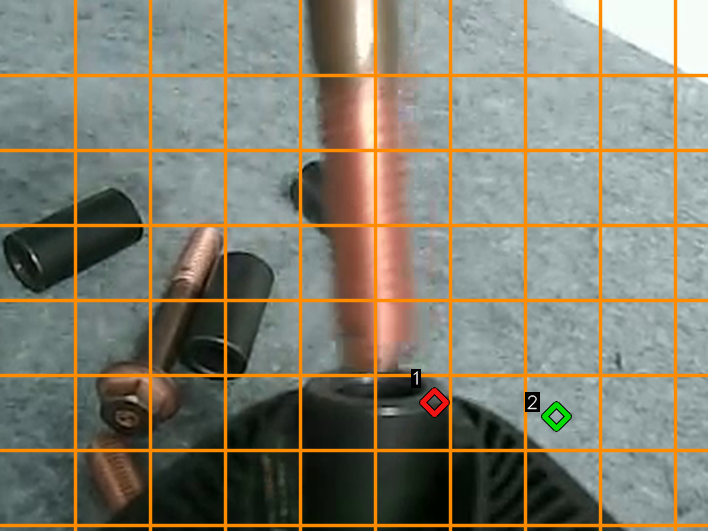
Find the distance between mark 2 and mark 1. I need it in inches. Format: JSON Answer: {"answer_in": 6.0}
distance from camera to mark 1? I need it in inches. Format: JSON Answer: {"answer_in": 4.6}
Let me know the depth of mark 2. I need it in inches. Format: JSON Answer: {"answer_in": 10.2}
